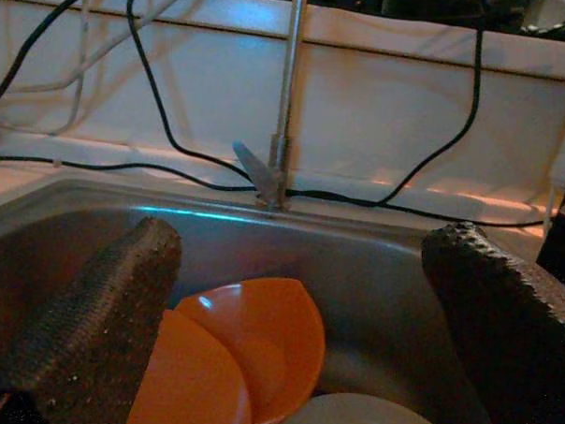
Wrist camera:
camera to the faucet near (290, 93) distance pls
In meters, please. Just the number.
0.433
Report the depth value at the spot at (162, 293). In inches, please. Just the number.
3.3
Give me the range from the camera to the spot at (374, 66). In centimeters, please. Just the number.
46.0
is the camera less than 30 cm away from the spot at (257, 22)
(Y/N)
N
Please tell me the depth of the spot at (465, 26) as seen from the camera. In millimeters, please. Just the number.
430
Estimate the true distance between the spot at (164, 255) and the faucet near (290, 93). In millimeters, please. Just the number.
380
